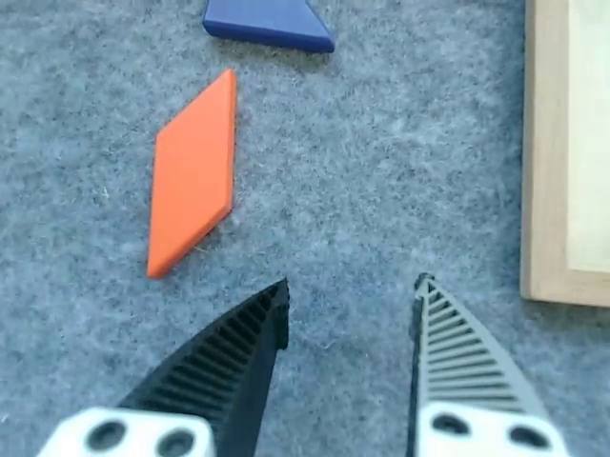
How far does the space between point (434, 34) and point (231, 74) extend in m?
0.070

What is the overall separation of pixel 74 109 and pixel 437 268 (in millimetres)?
140

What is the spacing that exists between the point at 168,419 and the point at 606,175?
0.136 metres

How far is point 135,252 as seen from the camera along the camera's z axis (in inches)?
5.78

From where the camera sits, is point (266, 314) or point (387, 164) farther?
point (387, 164)

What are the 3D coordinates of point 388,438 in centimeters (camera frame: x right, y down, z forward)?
(2.5, 6.2, 12.8)

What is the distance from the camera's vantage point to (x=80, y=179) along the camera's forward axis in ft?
0.504

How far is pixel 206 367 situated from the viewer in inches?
3.58

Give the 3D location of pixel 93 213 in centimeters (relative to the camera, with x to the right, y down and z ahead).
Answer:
(-7.4, -0.5, 15.1)

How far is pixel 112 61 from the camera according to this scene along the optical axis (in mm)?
160

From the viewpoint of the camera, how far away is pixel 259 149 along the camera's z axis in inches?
5.80

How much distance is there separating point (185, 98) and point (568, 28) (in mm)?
129

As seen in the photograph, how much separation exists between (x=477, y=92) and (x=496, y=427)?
0.106 m

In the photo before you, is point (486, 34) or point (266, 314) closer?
point (266, 314)

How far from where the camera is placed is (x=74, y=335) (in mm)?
145

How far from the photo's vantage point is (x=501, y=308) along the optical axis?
0.425 ft

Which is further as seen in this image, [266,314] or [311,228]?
[311,228]

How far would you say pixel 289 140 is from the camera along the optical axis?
0.480 ft

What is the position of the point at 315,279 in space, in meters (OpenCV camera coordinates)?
(0.004, 0.017, 0.138)

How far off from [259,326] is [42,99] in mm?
126

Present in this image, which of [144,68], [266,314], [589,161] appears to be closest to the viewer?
[266,314]

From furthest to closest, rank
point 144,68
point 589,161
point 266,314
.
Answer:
point 144,68 → point 589,161 → point 266,314

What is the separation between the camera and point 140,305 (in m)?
0.144
